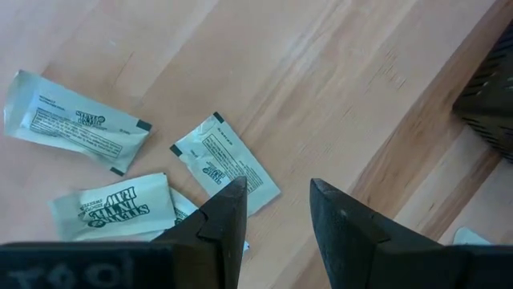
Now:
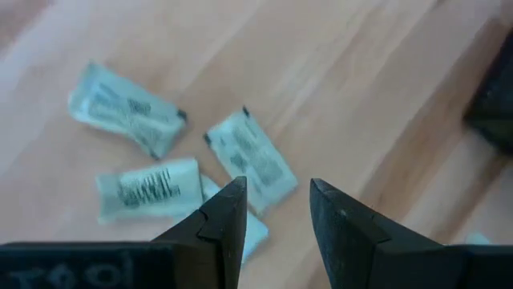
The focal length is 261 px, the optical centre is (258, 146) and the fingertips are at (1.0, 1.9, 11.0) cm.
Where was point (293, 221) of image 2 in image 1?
[276, 229]
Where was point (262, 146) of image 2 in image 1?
[238, 155]
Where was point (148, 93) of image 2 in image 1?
[100, 104]
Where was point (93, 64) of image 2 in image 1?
[27, 74]
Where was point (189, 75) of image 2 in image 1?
[148, 78]
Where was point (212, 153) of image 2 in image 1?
[182, 166]
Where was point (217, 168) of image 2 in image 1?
[189, 181]
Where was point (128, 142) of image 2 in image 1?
[83, 159]
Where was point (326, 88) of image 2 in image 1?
[311, 83]
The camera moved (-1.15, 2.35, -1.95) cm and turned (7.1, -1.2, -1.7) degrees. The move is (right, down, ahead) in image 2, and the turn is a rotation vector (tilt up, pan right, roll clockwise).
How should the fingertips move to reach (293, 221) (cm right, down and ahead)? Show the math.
In image 1: (276, 229)
Lens distortion: small
Corrected for the turn = (276, 229) rotated by (-7.1, 1.2, 1.7) degrees = (279, 267)
Parallax in y = 267 - 221 = 46 px
Pixels from centre = 267 - 146 = 121 px
Depth = (focal length * move down - pixels from centre * move ahead) / parallax = (261 * 2.35 - 121 * (-1.95)) / 46 = (613.35 - (-235.95)) / 46 = 849.3 / 46 = 18.5 cm
Right of the camera = (x - centre x) * depth / focal length = (293 - 258) * 18.5 / 261 = 2.5 cm
Down from the camera = (y - centre y) * depth / focal length = (221 - 146) * 18.5 / 261 = 5.3 cm
From the fingertips = (right, down, depth) - fingertips = (2.5, 5.3, 18.5) - (1.0, 1.9, 11.0) = (1.5, 3.4, 7.5) cm
Would closing now pinch that exact spot? no
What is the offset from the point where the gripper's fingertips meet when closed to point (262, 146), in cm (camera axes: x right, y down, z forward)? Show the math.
In image 1: (238, 155)
Lens distortion: small
Corrected for the turn = (238, 155) rotated by (-7.1, 1.2, 1.7) degrees = (243, 187)
Parallax in y = 187 - 146 = 41 px
Pixels from centre = 187 - 146 = 41 px
Depth = (focal length * move down - pixels from centre * move ahead) / parallax = (261 * 2.35 - 41 * (-1.95)) / 41 = (613.35 - (-79.95)) / 41 = 693.3 / 41 = 16.9 cm
Right of the camera = (x - centre x) * depth / focal length = (262 - 258) * 16.9 / 261 = 0.3 cm
Down from the camera = (y - centre y) * depth / focal length = (146 - 146) * 16.9 / 261 = 0.0 cm
From the fingertips = (right, down, depth) - fingertips = (0.3, 0.0, 16.9) - (1.0, 1.9, 11.0) = (-0.7, -1.9, 5.9) cm
Would closing now pinch that exact spot? no
